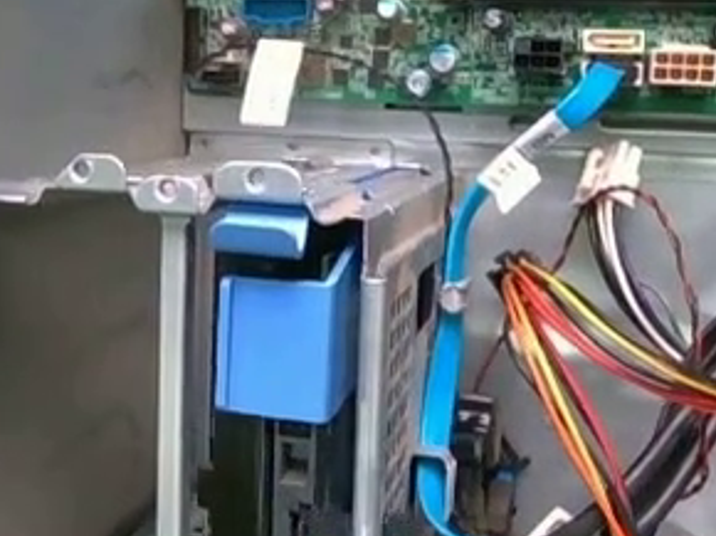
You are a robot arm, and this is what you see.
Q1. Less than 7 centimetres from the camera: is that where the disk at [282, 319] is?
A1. No.

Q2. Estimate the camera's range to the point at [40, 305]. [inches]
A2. 10.2 inches.

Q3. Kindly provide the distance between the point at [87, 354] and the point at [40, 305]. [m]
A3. 0.034 metres.

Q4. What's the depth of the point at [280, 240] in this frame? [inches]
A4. 6.9 inches.

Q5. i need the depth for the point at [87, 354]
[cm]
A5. 28.8 centimetres.

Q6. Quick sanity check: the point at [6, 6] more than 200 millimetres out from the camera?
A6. Yes.

